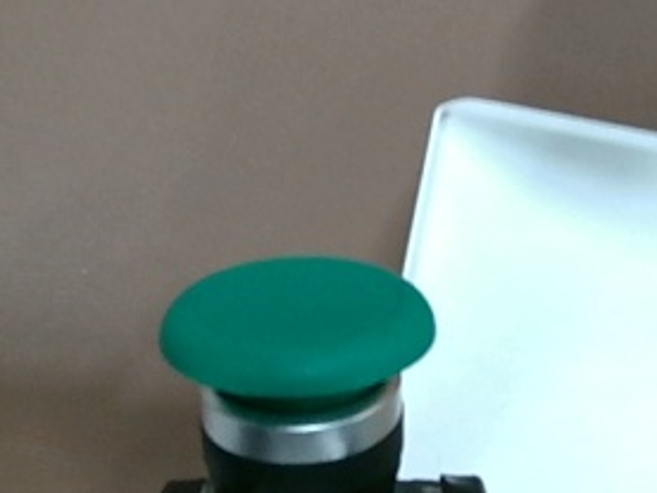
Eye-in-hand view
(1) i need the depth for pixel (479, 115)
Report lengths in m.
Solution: 0.308 metres
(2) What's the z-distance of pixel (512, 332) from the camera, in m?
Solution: 0.341 metres
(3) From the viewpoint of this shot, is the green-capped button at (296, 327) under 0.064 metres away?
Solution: no
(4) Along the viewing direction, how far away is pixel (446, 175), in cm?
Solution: 31.9 centimetres
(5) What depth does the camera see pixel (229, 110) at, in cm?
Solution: 39.9 centimetres
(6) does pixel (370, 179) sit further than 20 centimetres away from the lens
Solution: yes
